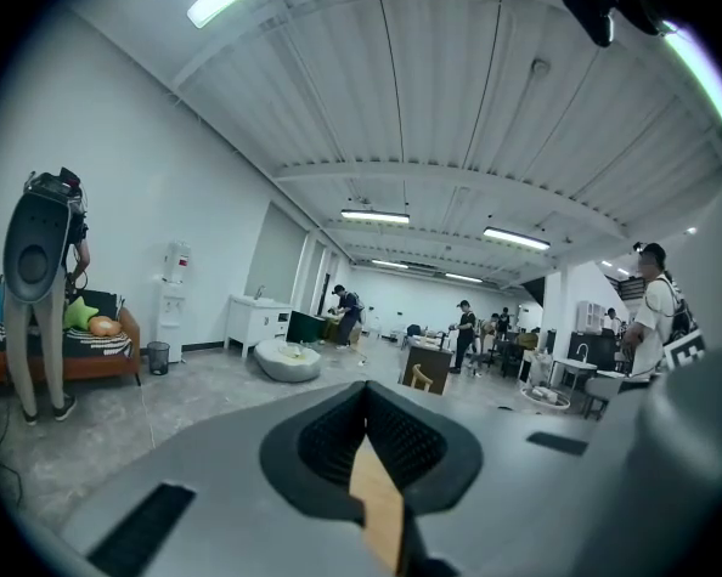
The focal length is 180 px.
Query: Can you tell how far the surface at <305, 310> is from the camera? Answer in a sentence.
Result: The camera is separated from the surface at <305, 310> by 14 feet.
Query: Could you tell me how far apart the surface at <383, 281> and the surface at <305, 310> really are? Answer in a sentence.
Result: The Euclidean distance from the surface at <383, 281> to the surface at <305, 310> measures 7 feet.
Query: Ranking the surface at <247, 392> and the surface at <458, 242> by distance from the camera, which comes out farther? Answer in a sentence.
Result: When the surface at <247, 392> and the surface at <458, 242> are compared by camera distance, the farther is the surface at <458, 242>.
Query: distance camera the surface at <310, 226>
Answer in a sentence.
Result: Judging by eye, the surface at <310, 226> is 13 feet from the camera.
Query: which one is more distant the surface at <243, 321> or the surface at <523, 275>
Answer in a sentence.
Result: Of the surface at <243, 321> and the surface at <523, 275>, the more distant from the viewpoint is the surface at <523, 275>.
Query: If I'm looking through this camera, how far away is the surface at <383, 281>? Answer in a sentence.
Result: The camera sees the surface at <383, 281> at a depth of 15 feet.
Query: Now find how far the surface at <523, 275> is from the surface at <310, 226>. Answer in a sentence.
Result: Measured in 3D, the distance from the surface at <310, 226> to the surface at <523, 275> is 18 feet.
